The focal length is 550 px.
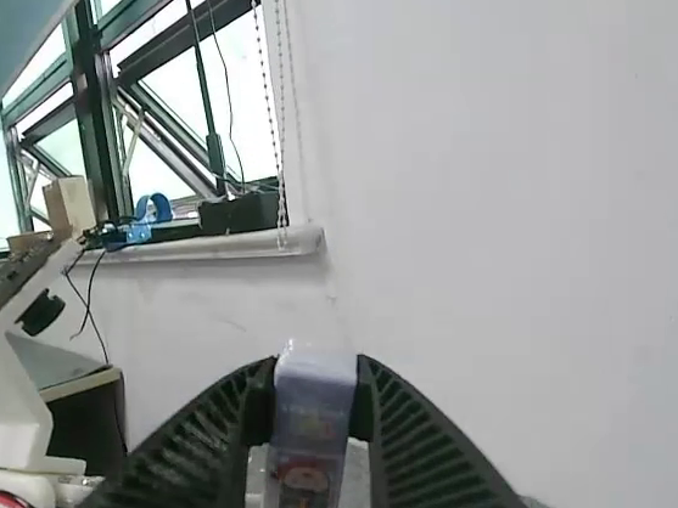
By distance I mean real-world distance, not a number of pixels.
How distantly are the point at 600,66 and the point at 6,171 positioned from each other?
9.782ft

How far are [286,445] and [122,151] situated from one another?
1.796m

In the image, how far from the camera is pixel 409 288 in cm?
63.3

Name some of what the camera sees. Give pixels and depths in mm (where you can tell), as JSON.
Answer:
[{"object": "tan box", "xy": [66, 204], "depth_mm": 1664}, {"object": "white sill", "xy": [293, 241], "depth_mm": 758}, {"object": "window", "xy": [155, 101]}, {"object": "thin bead chain", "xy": [281, 88]}]

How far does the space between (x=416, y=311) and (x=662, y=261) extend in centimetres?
27.1

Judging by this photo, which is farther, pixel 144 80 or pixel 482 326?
pixel 144 80

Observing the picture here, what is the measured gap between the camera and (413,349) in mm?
651

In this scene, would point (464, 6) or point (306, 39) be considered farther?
point (306, 39)

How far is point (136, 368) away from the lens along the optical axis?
1.343 m

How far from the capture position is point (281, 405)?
11.9 cm

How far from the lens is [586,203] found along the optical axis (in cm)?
46.5

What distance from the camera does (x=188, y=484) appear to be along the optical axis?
8.6 cm

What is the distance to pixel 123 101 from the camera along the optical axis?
171.1 cm

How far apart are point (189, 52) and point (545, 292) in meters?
1.206

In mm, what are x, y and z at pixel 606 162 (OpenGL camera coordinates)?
(219, 75, -448)

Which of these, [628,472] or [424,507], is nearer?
[424,507]

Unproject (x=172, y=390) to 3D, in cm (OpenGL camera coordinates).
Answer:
(-36.5, -30.0, -120.8)

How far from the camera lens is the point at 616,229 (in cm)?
44.9
